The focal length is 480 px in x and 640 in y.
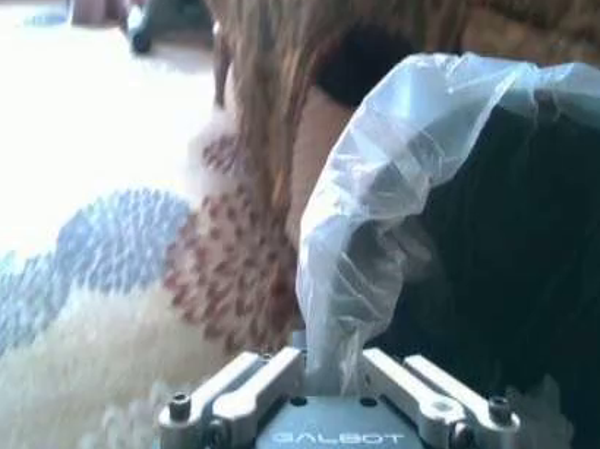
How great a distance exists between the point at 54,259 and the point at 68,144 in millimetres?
348

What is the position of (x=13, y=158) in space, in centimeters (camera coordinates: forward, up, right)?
(130.3, 13.9, -79.8)

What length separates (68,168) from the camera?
51.12 inches

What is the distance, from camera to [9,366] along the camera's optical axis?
941 mm

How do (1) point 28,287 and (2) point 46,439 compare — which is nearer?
(2) point 46,439

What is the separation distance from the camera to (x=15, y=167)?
1.285 m

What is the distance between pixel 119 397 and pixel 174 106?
831 millimetres

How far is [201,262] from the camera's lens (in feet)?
3.832

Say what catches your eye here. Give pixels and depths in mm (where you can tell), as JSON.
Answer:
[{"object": "patterned carpet", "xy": [2, 268], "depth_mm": 1096}, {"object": "translucent bag liner", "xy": [410, 182]}, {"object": "trash bin", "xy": [586, 310]}]

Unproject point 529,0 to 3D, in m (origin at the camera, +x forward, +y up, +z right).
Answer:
(1.198, 0.434, 0.590)

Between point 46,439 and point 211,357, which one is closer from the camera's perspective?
point 46,439

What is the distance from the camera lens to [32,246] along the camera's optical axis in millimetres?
1142

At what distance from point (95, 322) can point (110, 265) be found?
147 mm

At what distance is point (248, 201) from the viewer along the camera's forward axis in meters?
1.322

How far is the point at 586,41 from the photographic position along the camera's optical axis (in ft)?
3.636

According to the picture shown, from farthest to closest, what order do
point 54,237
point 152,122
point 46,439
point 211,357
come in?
point 152,122 > point 54,237 > point 211,357 > point 46,439

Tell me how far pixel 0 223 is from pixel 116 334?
16.87 inches

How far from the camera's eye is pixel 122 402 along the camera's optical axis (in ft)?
2.998
